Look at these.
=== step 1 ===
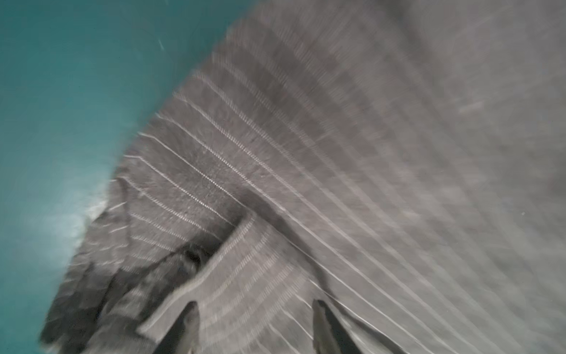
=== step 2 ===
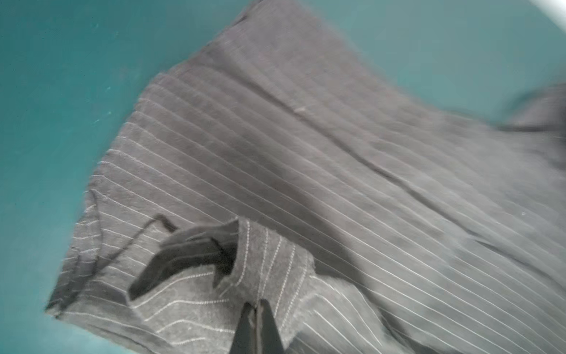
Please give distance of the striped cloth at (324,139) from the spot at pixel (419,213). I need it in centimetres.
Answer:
12.1
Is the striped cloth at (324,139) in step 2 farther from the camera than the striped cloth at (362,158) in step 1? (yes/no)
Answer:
yes
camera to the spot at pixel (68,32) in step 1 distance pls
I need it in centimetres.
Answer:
9.5
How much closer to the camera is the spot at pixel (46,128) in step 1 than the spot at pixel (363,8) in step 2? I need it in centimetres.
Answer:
14.3
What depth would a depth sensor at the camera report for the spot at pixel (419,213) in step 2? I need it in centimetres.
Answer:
26.1
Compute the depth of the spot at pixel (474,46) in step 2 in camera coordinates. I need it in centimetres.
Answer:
28.0
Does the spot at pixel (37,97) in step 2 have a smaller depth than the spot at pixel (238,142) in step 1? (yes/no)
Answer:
no
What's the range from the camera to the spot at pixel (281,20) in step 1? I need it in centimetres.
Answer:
11.4
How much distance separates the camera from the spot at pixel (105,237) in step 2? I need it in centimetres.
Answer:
18.1
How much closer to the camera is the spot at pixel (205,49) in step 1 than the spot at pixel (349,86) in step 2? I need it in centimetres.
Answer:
13.1
